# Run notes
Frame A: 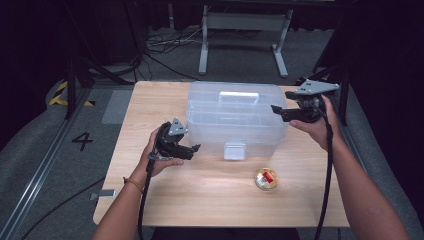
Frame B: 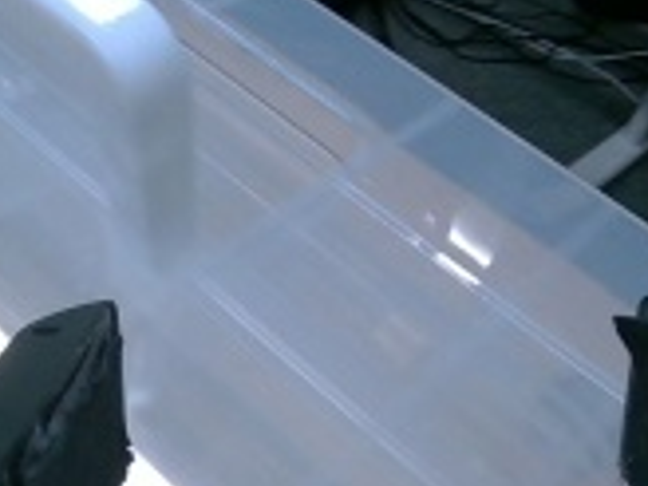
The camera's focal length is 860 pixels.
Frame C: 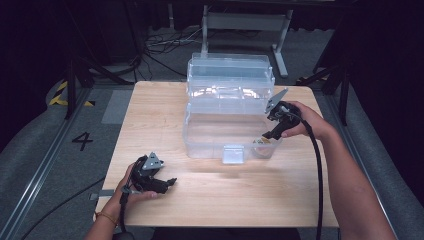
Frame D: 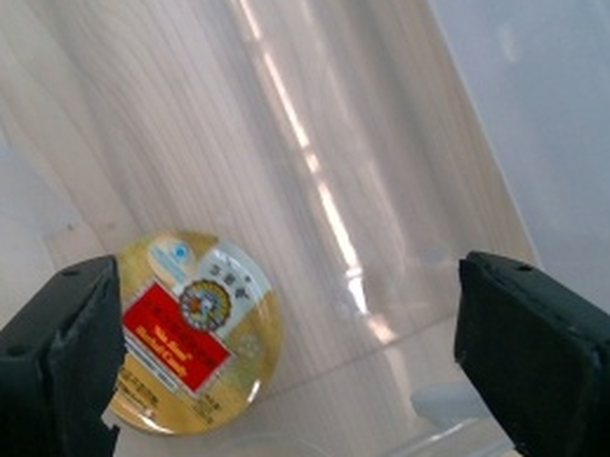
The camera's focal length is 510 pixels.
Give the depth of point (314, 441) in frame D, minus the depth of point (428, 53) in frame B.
-1.59m
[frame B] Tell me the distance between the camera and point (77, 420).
0.08m
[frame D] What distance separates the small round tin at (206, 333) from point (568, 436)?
0.12m
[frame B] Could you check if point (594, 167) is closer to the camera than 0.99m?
no
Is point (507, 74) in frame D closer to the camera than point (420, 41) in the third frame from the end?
yes
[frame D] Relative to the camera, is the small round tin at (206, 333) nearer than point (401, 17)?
yes
